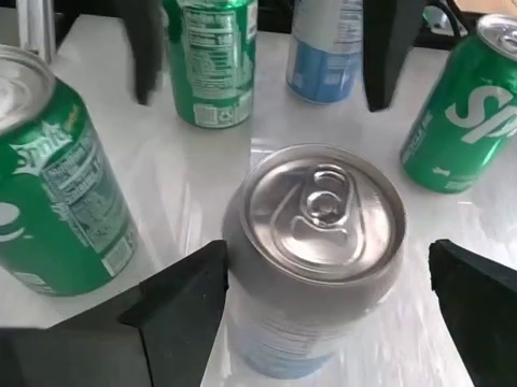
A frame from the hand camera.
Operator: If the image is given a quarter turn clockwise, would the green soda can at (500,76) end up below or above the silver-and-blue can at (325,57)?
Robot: below
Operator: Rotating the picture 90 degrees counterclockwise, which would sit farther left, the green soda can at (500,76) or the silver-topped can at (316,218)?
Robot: the green soda can
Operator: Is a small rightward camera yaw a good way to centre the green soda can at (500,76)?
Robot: yes
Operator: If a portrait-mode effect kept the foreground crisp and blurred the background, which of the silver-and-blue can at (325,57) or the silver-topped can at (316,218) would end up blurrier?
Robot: the silver-and-blue can
